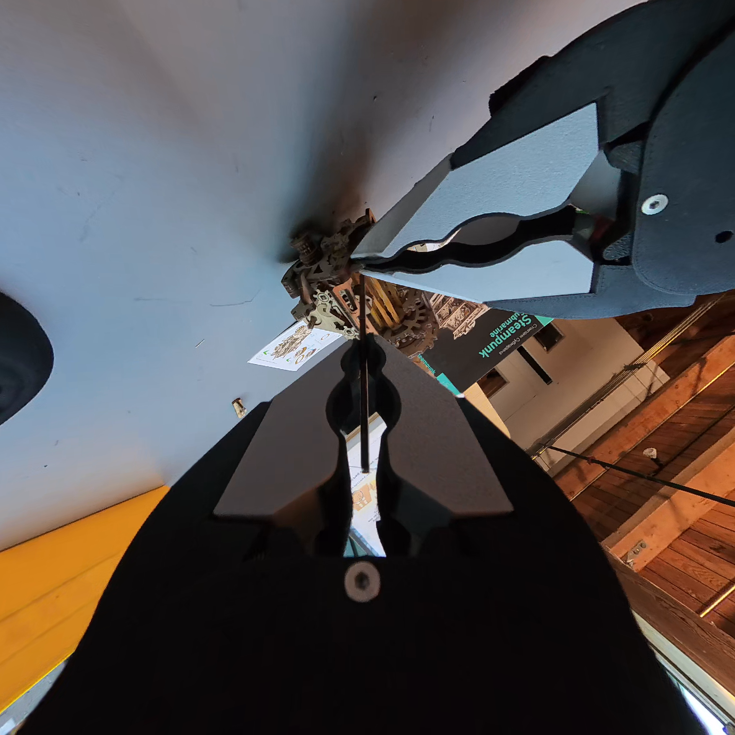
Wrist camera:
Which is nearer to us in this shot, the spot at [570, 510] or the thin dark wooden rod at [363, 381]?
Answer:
the spot at [570, 510]
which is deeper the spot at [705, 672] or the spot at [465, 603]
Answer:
the spot at [705, 672]
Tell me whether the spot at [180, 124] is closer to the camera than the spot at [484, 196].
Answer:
yes
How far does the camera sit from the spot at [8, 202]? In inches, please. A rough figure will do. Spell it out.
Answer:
three inches
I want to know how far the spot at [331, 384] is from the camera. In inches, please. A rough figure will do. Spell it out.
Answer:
four inches
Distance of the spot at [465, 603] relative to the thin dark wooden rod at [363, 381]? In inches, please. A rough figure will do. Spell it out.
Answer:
three inches
